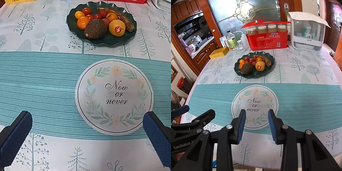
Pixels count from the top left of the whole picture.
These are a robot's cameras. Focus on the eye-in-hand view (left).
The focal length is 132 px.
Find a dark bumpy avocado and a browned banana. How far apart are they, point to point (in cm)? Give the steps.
Dark bumpy avocado: pixel (94, 29), depth ~ 35.9 cm
Browned banana: pixel (124, 19), depth ~ 40.7 cm
Offset in the image plane ~ 12.1 cm
Depth offset = 40.7 - 35.9 = 4.8 cm
Straight-line distance = sqrt(offset in the image plane**2 + depth offset**2) = sqrt(12.1**2 + 4.8**2) = 13.0 cm
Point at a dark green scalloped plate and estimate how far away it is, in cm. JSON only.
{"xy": [117, 42], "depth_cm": 38.9}
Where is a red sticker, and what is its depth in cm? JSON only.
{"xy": [117, 28], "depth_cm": 37.4}
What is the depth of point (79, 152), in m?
0.254
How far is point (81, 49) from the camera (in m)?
0.389
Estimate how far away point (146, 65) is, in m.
0.367
